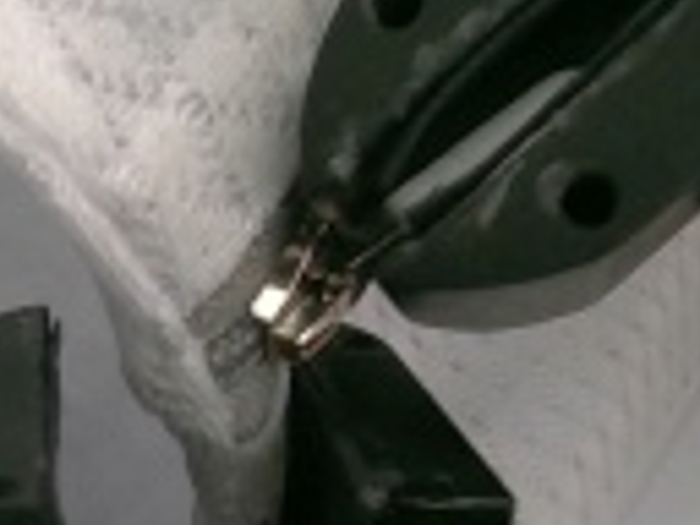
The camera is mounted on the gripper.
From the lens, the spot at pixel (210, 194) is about 79 mm away.
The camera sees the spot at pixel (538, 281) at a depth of 77 mm.
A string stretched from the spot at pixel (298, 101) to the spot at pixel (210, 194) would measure 10 mm.
